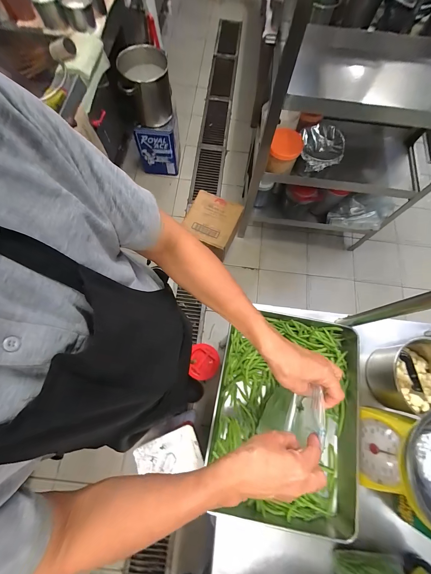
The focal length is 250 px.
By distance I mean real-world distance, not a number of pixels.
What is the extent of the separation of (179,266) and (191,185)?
59.52 inches

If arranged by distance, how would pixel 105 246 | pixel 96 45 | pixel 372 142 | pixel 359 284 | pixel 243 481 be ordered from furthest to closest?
pixel 359 284 > pixel 372 142 > pixel 96 45 > pixel 243 481 > pixel 105 246

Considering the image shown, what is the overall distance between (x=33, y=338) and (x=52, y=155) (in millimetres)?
160

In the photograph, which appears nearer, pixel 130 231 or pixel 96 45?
pixel 130 231

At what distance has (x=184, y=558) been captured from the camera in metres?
1.151

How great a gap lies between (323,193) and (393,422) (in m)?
1.002

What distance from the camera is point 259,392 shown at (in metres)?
0.548

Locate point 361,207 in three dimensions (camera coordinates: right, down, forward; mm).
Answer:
(754, -408, 1273)

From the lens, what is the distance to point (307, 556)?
0.506 meters

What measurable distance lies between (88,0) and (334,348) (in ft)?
4.572

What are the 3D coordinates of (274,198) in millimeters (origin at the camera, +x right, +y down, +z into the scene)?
(332, -492, 1377)

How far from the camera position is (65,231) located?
0.732 feet

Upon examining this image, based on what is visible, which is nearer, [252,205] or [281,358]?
[281,358]

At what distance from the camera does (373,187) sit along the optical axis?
1075 millimetres

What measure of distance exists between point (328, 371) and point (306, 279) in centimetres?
127.6

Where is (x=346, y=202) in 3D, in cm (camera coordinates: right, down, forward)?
(70.3, -45.3, 132.1)

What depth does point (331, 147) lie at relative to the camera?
3.441 ft

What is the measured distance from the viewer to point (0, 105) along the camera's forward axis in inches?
7.56

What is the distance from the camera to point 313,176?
1.084 metres

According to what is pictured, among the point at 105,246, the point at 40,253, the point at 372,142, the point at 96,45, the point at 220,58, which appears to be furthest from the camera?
the point at 220,58

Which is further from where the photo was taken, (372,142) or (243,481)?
(372,142)

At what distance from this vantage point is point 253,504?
46.8 centimetres

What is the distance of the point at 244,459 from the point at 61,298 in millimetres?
310
